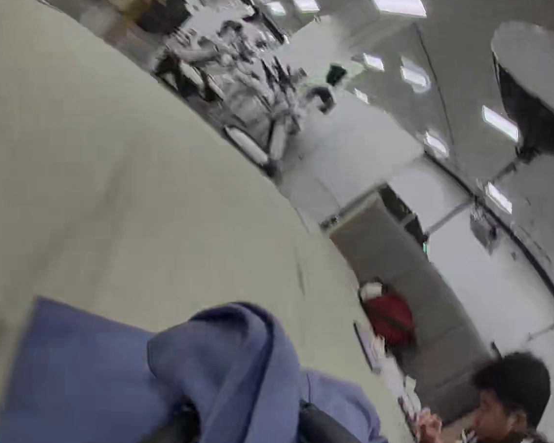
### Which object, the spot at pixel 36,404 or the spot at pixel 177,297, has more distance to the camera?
the spot at pixel 177,297

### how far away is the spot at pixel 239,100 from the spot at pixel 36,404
462.2 cm

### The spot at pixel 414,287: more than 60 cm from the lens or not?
yes

